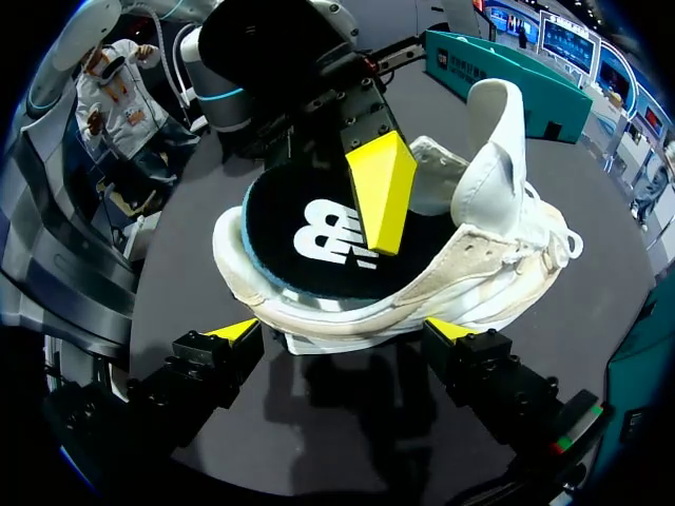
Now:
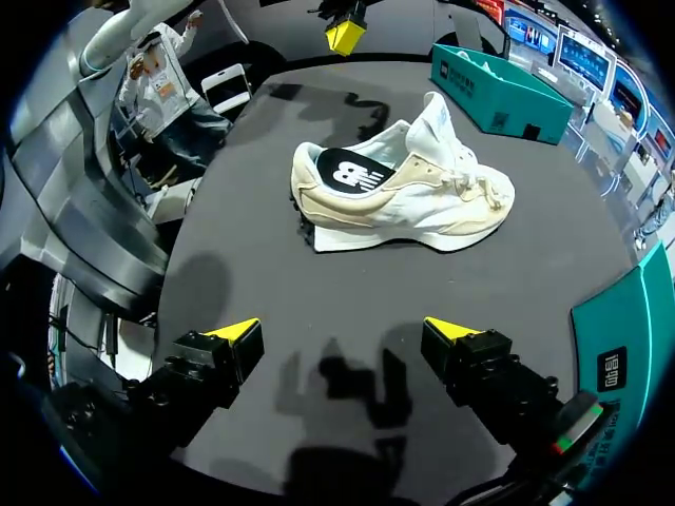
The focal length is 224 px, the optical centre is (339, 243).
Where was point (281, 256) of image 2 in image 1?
hidden
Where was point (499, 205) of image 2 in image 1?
[557, 266]
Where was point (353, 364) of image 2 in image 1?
[356, 487]
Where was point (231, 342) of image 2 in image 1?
on the gripper
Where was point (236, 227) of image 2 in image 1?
[189, 303]
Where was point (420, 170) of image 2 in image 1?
[473, 256]
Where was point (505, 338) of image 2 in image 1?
on the gripper
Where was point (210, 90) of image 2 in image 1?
[187, 104]
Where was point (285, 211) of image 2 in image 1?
hidden
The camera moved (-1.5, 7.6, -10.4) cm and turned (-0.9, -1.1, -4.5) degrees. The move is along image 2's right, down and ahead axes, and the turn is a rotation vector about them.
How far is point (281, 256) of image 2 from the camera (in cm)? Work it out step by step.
In image 1: hidden, so can't triangulate
Depth ≈ 27.8 cm
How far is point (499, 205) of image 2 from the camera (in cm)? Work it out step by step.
In image 1: (557, 266)
Lens distortion: too large to triangulate
Depth ≈ 21.8 cm
